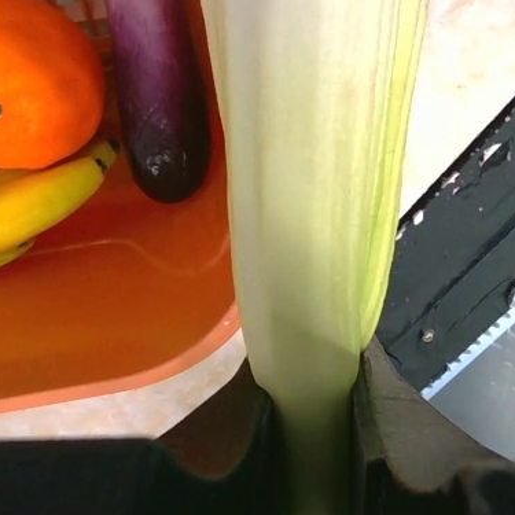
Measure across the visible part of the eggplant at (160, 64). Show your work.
Actual size ≈ 3.9 cm
Opposite edges: (114, 71), (197, 59)
Apparent size = √((197 − 114)² + (71 − 59)²) = 84 px
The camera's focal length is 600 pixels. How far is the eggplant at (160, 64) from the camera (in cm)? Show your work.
Distance from the camera = focal length × actual size / apparent size = 600 × 3.9 / 84 = 27.9 cm
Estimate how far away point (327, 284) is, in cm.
9.2
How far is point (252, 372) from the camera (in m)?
0.11
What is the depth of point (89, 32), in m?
0.29
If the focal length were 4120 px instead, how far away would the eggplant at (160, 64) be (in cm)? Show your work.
Distance from the camera = focal length × actual size / apparent size = 4120 × 3.9 / 84 = 191.3 cm
